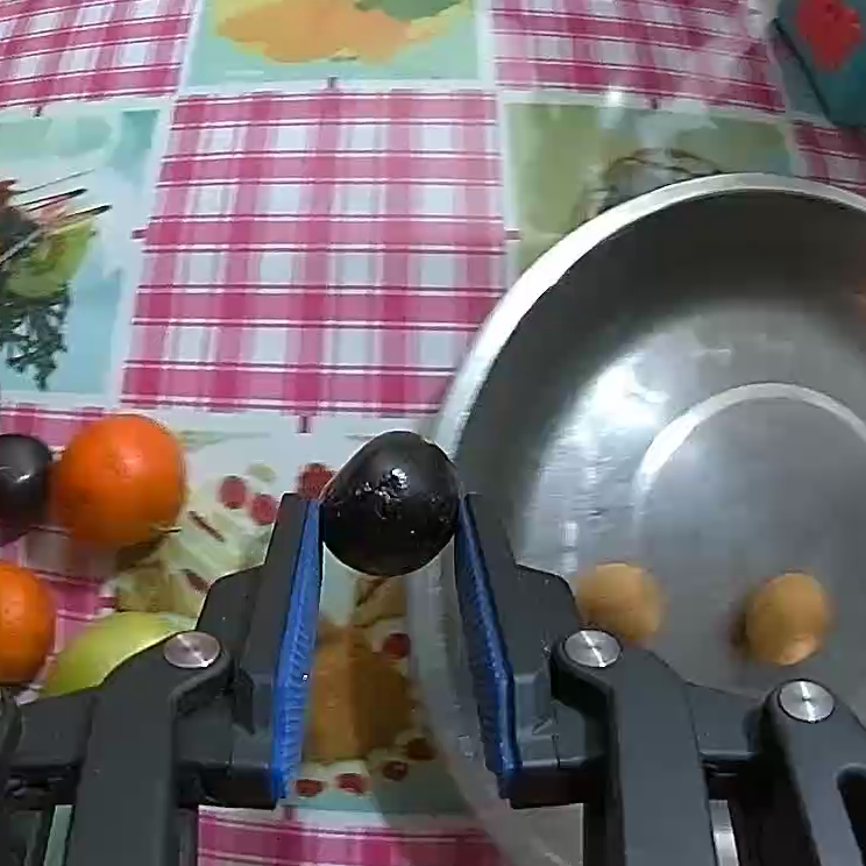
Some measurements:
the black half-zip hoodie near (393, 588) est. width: No black half-zip hoodie in this image.
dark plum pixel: (390, 504)
